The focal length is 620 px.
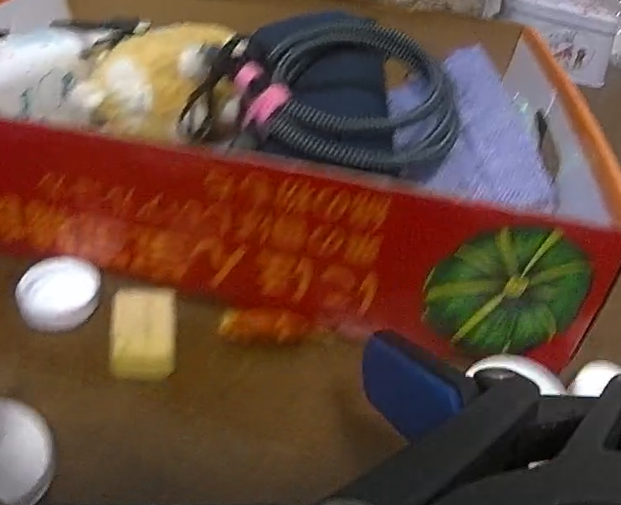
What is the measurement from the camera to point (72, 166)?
20.2 cm

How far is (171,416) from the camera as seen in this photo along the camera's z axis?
0.642ft

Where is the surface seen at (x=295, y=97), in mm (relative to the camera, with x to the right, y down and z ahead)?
(-6, -67, 268)

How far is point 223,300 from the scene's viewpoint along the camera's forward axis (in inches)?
9.07

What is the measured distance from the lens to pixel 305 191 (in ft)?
0.64

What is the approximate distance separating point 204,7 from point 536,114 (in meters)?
0.22

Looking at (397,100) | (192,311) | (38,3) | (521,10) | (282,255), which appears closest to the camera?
(282,255)

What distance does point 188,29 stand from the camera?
0.31 metres

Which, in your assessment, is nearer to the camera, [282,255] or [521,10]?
[282,255]

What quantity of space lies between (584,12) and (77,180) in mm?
461

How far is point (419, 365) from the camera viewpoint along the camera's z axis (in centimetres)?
12.0

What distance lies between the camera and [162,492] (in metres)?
0.17

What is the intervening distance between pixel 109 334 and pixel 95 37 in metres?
0.16

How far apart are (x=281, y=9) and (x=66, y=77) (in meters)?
0.16

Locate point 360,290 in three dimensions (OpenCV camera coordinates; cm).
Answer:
(1.7, 1.3, 21.7)

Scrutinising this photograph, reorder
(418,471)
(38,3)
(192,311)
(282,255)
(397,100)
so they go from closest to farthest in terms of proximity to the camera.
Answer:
(418,471)
(282,255)
(192,311)
(397,100)
(38,3)

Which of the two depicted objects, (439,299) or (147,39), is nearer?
(439,299)

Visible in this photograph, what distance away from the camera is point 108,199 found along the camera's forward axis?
20.9cm

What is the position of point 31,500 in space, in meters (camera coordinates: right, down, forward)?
(-0.075, 0.073, 0.155)

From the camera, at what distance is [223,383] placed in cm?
21.0

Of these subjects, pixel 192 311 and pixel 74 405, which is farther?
pixel 192 311

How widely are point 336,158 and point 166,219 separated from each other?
0.228 feet

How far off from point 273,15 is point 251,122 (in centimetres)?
16.5
